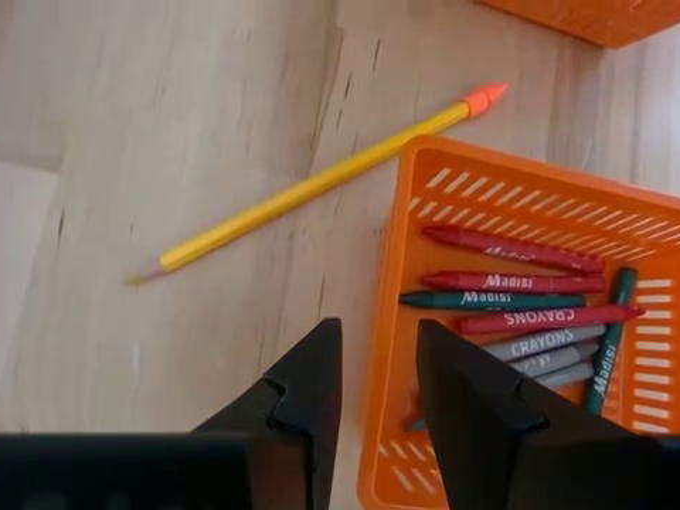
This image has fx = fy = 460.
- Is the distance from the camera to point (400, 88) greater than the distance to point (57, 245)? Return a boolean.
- true
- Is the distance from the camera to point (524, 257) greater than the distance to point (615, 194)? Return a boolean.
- true
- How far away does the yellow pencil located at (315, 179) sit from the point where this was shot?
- The distance from the camera to the yellow pencil located at (315, 179) is 18.9 centimeters.
